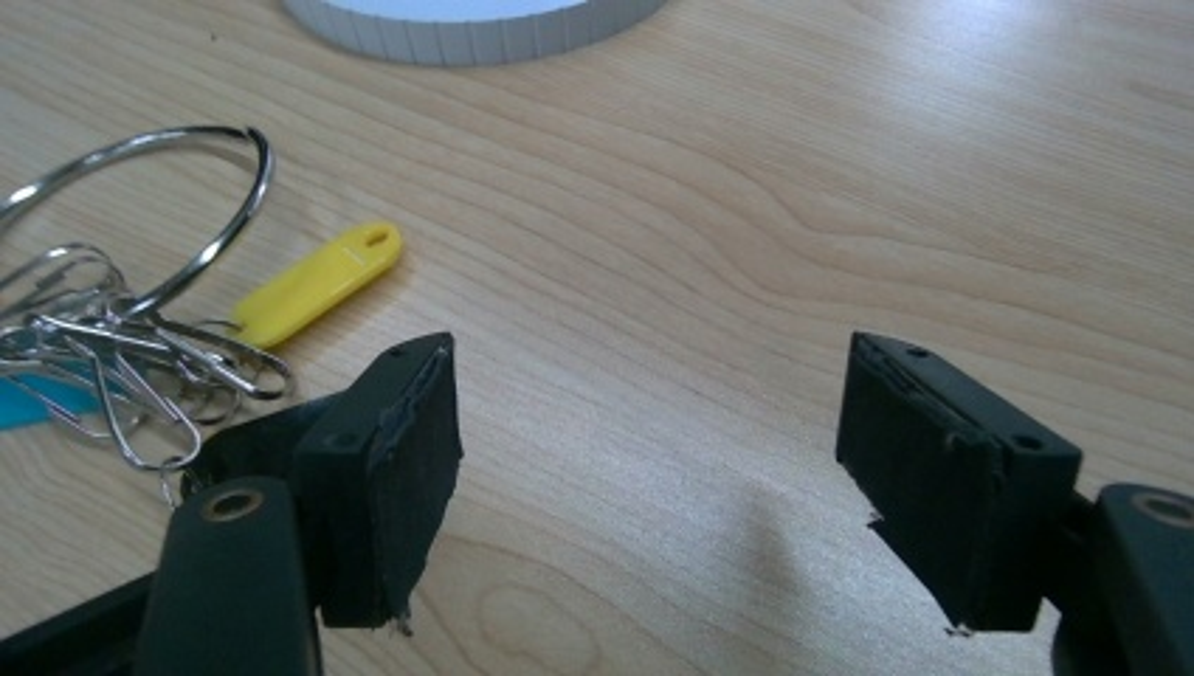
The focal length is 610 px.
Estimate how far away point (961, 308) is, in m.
0.153
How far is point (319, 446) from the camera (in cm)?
6.7
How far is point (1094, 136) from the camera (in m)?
0.183
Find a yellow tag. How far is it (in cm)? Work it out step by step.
Pixel: (322, 280)
Endpoints: (237, 336), (394, 231)
Span in pixels = √((394 − 237)² + (336 − 231)²) = 189 px
Actual span ≈ 4.5 cm
Depth = focal length × actual span / span in pixels = 610 × 4.5 / 189 = 14.5 cm
